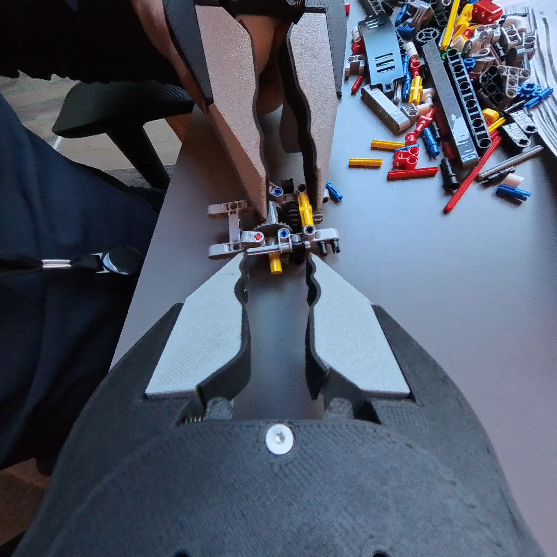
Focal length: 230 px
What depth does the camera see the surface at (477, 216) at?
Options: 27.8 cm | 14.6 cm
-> 14.6 cm
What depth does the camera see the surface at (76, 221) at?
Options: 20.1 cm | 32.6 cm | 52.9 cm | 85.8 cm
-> 20.1 cm
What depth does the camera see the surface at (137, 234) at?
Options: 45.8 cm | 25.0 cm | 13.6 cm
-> 25.0 cm
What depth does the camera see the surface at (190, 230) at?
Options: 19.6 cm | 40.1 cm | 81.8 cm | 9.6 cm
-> 19.6 cm
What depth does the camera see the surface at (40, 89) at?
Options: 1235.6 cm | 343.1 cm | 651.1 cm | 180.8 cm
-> 180.8 cm
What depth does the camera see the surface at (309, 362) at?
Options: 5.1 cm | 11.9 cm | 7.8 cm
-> 7.8 cm
